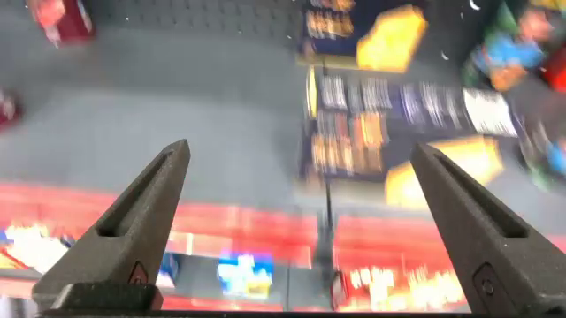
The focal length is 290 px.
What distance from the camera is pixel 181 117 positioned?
0.332m

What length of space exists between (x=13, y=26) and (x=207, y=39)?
27.0cm

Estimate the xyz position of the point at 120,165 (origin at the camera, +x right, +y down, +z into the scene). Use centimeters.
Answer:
(-16.0, 0.8, 28.8)

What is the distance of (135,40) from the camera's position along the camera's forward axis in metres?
0.414

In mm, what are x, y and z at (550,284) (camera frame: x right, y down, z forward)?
(60, 28, 64)

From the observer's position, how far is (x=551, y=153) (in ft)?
0.967

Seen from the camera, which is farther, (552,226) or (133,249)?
(552,226)

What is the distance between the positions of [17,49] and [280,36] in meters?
0.355

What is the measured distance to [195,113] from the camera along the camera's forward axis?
0.337m

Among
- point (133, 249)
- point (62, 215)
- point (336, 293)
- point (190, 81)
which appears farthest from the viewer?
point (336, 293)

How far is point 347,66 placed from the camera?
0.426 meters

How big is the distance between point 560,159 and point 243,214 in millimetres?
326

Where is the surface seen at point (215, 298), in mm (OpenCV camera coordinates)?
(-137, 292, 597)

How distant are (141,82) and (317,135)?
0.837 feet

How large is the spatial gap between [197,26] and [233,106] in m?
0.173

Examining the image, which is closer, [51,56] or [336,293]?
[51,56]

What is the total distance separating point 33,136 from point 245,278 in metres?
0.385

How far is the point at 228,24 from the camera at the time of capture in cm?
42.9

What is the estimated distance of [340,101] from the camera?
0.774 feet

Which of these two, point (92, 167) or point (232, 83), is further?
point (232, 83)

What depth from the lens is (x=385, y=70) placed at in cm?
42.6

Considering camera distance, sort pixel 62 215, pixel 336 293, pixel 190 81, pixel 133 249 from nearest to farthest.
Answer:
pixel 133 249, pixel 62 215, pixel 190 81, pixel 336 293

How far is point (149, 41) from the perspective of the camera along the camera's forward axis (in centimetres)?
41.3
